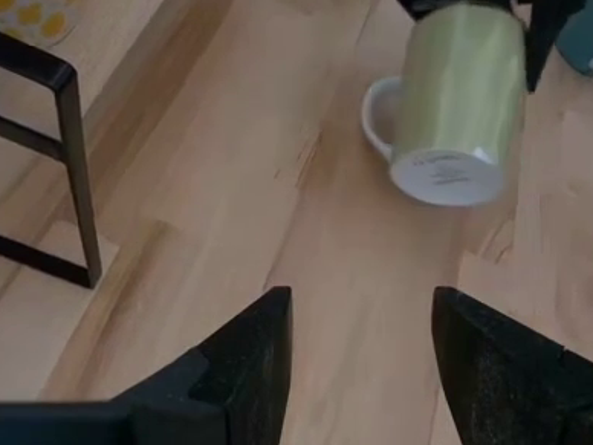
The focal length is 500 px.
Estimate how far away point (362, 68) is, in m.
0.45
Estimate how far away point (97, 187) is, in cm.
32.2
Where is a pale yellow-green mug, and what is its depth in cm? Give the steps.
Pixel: (460, 90)
Opposite edges: (430, 202), (458, 3)
Apparent size = √((458 - 430)² + (202 - 3)²) = 201 px
Actual size ≈ 14.1 cm
Depth = focal length · actual size / apparent size = 500 · 14.1 / 201 = 35.1 cm
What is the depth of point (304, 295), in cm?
34.0
